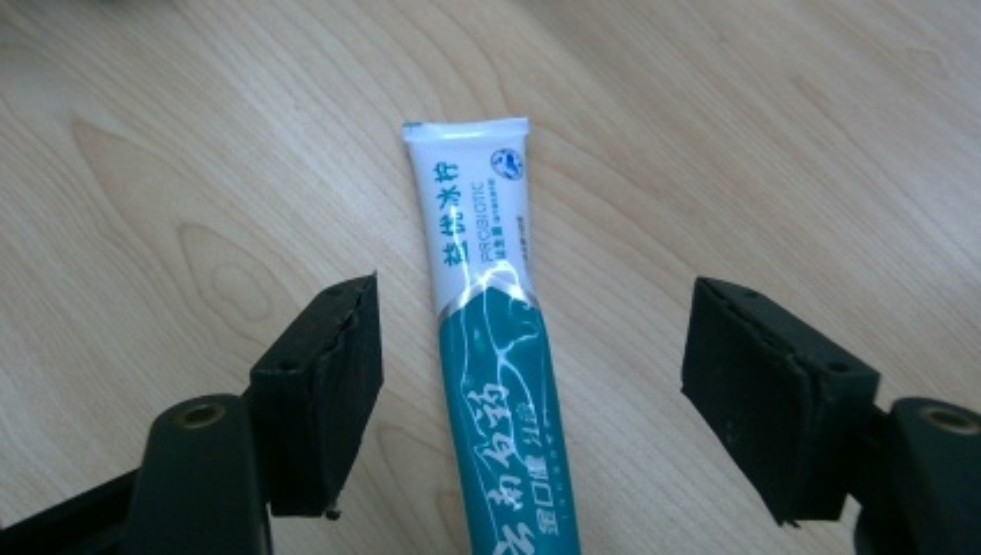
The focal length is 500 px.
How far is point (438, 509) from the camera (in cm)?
15.9
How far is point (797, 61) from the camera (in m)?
0.221
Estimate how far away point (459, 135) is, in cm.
17.9
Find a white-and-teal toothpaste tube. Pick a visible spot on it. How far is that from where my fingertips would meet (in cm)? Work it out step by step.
Where the fingertips would meet: pixel (529, 306), depth ≈ 11.2 cm
White-and-teal toothpaste tube: pixel (468, 156), depth ≈ 17.3 cm
Forward = object depth − fingertip depth = 17.3 − 11.2 = 6.1 cm
Right of the fingertips ≈ -1.6 cm
Down from the fingertips ≈ -4.8 cm
Straight-line distance = √(forward² + right² + down²) = √(6.1² + (-1.6)² + (-4.8)²) = 7.9 cm
